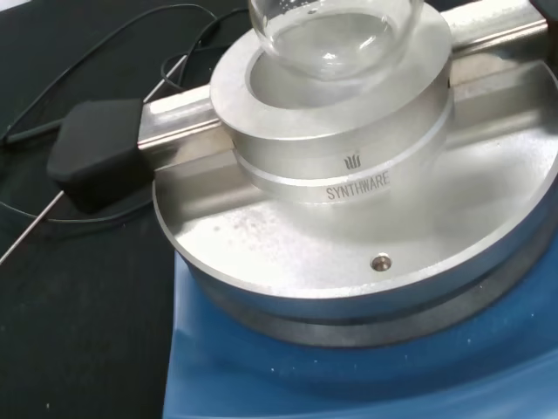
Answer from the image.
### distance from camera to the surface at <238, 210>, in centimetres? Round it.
17 centimetres.

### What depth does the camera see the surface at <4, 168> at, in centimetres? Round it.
40 centimetres.

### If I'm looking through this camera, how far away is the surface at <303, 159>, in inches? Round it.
6 inches.

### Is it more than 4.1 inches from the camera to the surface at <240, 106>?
Yes.

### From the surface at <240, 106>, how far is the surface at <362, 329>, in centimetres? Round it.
8 centimetres.

